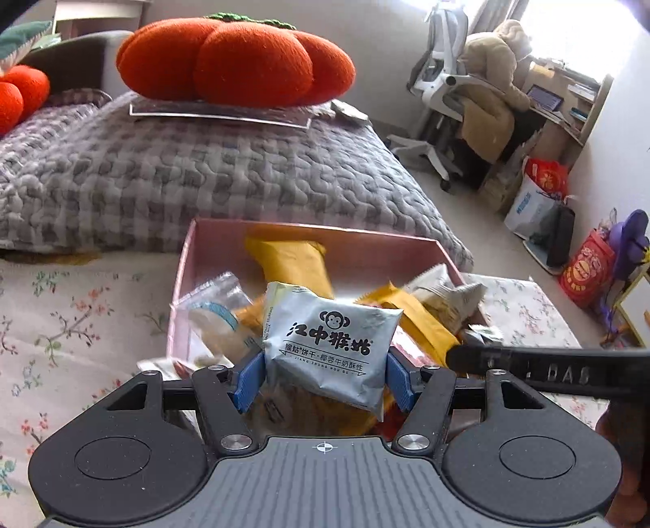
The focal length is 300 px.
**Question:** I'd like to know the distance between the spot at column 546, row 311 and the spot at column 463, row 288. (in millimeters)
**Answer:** 271 mm

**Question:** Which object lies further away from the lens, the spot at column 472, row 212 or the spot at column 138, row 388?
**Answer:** the spot at column 472, row 212

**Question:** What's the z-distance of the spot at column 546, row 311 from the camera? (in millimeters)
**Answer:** 385 mm

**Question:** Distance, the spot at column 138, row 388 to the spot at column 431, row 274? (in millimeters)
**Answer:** 251 mm

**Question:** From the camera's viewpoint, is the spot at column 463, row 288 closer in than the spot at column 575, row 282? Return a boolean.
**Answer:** true

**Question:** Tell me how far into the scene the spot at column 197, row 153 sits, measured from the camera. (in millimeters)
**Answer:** 259 mm

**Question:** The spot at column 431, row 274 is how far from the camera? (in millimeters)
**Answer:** 270 mm

